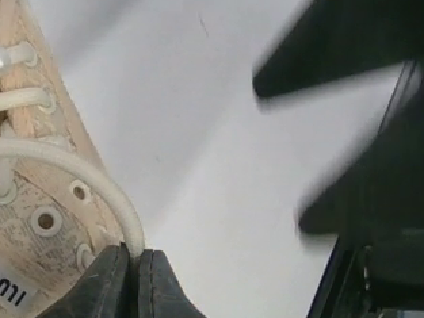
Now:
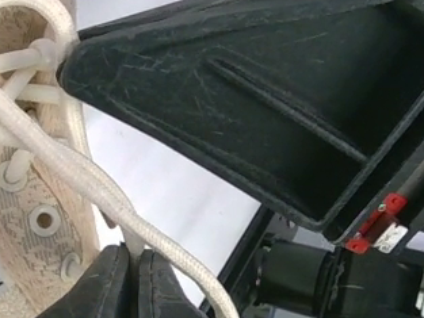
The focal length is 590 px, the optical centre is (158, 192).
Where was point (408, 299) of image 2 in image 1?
out of view
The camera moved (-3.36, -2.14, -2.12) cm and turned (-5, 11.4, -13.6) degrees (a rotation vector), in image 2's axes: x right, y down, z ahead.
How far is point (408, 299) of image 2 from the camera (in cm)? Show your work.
Same point in image 1: out of view, so can't triangulate
Depth by eye ≈ 45.3 cm
